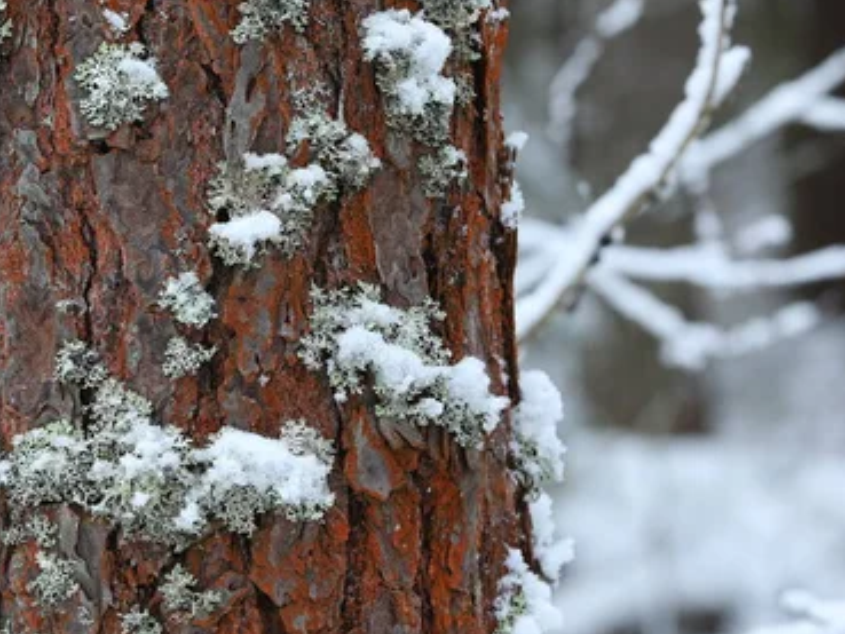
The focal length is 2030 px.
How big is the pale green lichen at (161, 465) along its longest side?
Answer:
14.0 centimeters
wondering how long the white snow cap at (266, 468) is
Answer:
5.8 centimeters
